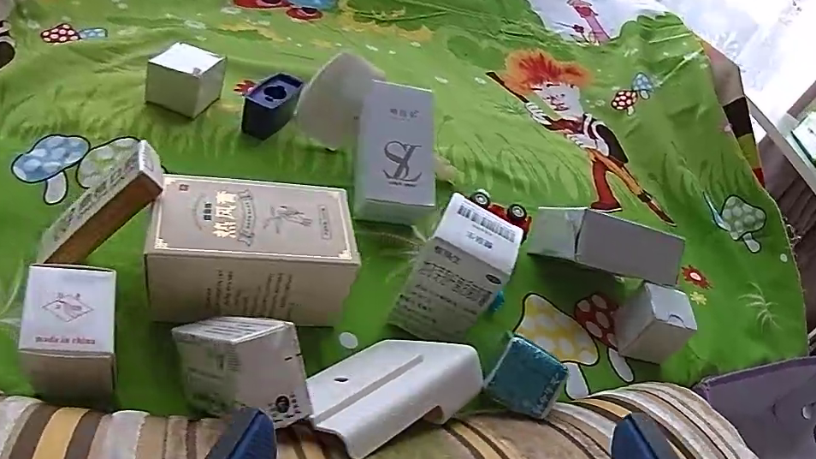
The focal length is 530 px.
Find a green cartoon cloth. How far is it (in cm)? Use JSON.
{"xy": [364, 23], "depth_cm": 51.7}
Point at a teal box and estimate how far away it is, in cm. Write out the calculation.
Pixel: (524, 373)
Edge pixels: (497, 363), (556, 399)
Apparent span = √((556 − 497)² + (399 − 363)²) = 69 px
Physical span ≈ 3.0 cm
Depth = focal length × physical span ÷ apparent span = 530 × 3.0 ÷ 69 = 23.0 cm
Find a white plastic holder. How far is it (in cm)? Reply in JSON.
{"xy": [395, 383], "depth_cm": 19.7}
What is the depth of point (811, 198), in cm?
103.1
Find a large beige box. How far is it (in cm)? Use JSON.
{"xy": [249, 250], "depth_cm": 21.3}
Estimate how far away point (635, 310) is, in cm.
33.4
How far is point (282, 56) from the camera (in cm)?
42.4
